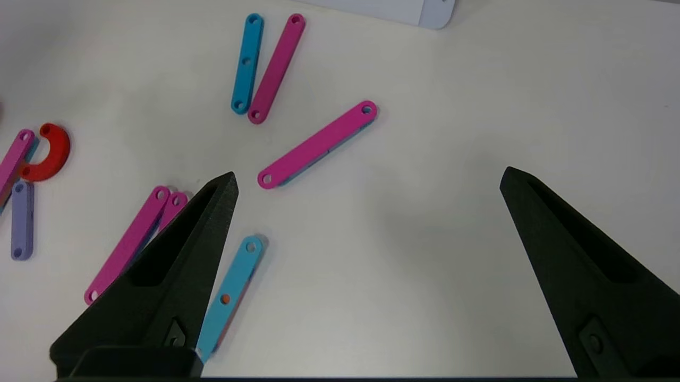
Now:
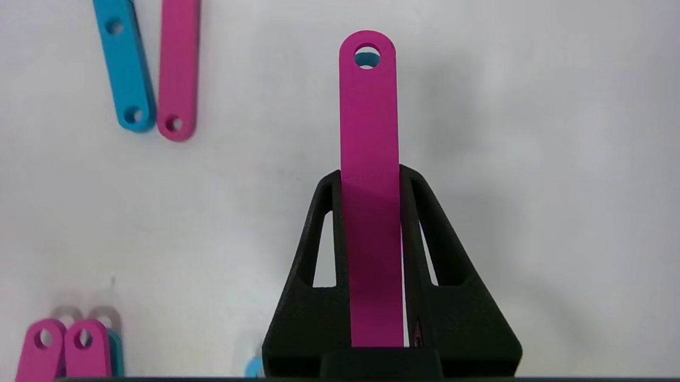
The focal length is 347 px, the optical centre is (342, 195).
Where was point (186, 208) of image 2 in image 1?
[246, 157]
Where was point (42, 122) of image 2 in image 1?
[196, 96]
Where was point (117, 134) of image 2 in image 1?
[227, 112]
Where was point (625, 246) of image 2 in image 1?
[461, 248]
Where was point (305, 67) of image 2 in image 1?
[329, 106]
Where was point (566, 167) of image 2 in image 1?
[444, 196]
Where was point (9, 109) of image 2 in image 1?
[184, 85]
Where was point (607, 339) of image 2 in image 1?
[433, 294]
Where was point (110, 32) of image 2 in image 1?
[243, 63]
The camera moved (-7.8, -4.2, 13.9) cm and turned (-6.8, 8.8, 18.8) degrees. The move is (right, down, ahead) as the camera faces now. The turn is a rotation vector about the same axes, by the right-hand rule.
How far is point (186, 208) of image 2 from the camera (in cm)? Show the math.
Same point in image 1: (246, 157)
Lens distortion: small
Corrected for the turn = (246, 157) rotated by (6.8, -8.8, -18.8) degrees = (170, 157)
Disparity in y = 157 - 208 = -51 px
Pixels from centre = 157 - 195 = -38 px
Depth = (focal length * move down - pixels from centre * move ahead) / disparity = (347 * (-4.2) - (-38) * 13.9) / (-51) = (-1457.4 - (-528.2)) / (-51) = -929.2 / (-51) = 18.2 cm
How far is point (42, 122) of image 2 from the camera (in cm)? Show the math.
Same point in image 1: (196, 96)
Lens distortion: small
Corrected for the turn = (196, 96) rotated by (6.8, -8.8, -18.8) degrees = (87, 109)
Disparity in x = 87 - 42 = 45 px
Pixels from centre = 87 - 342 = -255 px
Depth = (focal length * move right - pixels from centre * move ahead) / disparity = (347 * (-7.8) - (-255) * 13.9) / 45 = (-2706.6 - (-3544.5)) / 45 = 837.9 / 45 = 18.6 cm
